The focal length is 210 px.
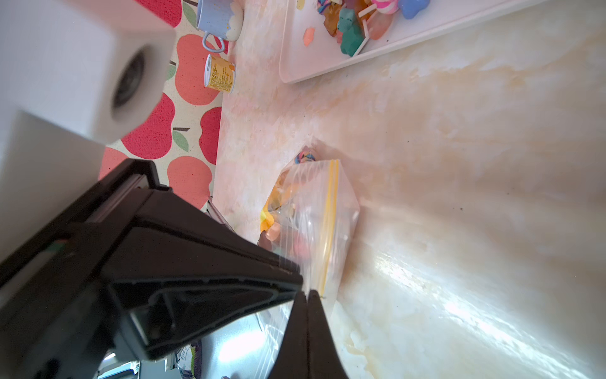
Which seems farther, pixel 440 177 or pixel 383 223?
pixel 383 223

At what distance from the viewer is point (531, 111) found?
0.11 meters

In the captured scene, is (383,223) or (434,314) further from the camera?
(383,223)

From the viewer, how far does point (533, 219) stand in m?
0.11

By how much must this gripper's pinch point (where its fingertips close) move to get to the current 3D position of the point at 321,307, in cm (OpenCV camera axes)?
(0.6, -0.5, -1.2)

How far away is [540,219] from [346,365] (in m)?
0.19

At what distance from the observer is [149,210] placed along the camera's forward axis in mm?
91

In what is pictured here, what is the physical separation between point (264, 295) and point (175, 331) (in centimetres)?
3.8

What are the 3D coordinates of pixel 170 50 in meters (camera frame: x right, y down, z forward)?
(-0.040, -0.037, 0.063)

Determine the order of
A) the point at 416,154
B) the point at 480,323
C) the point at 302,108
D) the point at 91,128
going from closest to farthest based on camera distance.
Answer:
the point at 91,128, the point at 480,323, the point at 416,154, the point at 302,108

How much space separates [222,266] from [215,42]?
0.69m

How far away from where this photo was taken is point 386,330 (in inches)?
6.64

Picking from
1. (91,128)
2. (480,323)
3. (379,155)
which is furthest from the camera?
(379,155)

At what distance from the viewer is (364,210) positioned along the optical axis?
0.19 m

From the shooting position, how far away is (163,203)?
0.10 meters

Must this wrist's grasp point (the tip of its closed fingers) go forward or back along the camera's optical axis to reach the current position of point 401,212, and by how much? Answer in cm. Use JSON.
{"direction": "forward", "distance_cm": 7.0}

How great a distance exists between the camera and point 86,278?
63mm

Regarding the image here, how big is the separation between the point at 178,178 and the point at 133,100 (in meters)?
0.71

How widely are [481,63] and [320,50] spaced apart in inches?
6.99

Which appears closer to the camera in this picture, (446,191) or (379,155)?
(446,191)

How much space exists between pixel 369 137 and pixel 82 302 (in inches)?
7.67

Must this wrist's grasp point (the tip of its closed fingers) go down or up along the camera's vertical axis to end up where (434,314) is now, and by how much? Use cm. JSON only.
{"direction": "down", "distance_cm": 3.1}

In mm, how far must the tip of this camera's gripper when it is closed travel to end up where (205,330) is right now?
49

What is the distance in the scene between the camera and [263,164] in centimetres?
37.5

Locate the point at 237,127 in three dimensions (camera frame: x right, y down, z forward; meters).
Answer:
(-0.159, -0.126, 0.509)

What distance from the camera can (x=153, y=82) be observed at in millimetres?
65

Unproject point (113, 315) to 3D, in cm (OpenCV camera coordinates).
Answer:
(-6.6, 4.3, 7.4)
